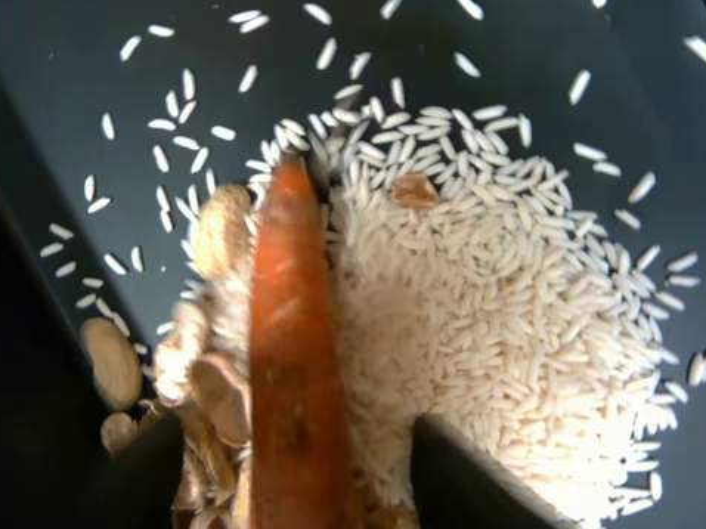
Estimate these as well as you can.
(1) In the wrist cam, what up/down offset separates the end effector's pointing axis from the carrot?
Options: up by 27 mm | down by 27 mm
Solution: up by 27 mm
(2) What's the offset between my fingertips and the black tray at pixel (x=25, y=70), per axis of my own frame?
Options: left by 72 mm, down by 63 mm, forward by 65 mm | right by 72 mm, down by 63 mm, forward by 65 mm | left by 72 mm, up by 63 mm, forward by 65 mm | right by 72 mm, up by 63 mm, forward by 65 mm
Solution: left by 72 mm, up by 63 mm, forward by 65 mm
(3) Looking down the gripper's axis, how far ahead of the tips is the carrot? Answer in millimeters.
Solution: 19 mm
